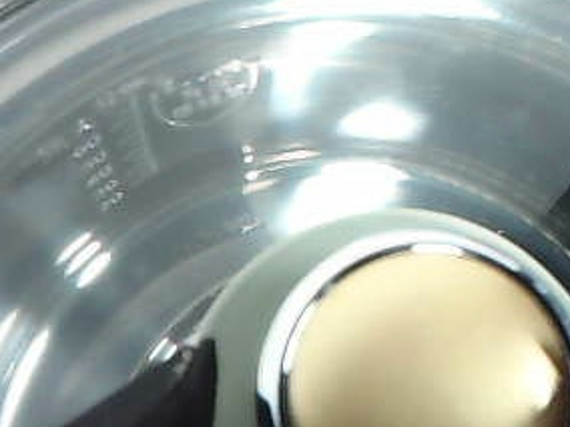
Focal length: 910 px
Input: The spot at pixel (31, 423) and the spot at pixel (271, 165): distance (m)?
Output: 0.08 metres
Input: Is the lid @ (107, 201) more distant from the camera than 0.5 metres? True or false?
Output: false
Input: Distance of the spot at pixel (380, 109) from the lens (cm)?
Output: 23 centimetres
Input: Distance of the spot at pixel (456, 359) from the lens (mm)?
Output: 123 millimetres
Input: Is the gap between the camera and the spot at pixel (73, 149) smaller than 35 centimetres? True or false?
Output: true
